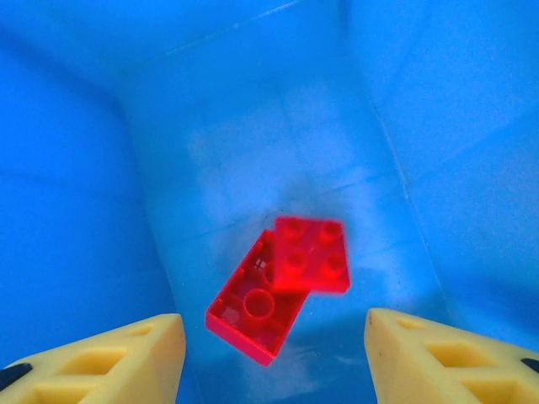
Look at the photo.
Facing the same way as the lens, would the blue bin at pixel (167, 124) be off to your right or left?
Left.

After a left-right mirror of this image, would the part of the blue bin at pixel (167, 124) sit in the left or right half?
Right.

